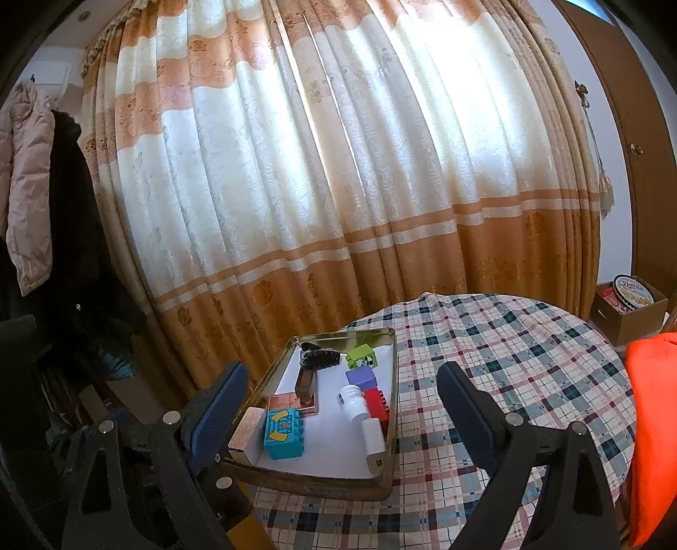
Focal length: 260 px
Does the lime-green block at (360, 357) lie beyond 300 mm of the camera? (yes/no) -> Yes.
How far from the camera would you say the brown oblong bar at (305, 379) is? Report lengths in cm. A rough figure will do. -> The depth is 37 cm.
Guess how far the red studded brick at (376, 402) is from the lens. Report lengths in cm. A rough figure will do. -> I'd say 30 cm.
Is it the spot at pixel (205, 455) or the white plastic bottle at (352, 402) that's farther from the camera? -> The white plastic bottle at (352, 402) is the more distant one.
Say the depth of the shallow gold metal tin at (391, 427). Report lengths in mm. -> It's roughly 243 mm from the lens.
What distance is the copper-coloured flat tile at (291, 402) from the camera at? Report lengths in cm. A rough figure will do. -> Close to 35 cm.
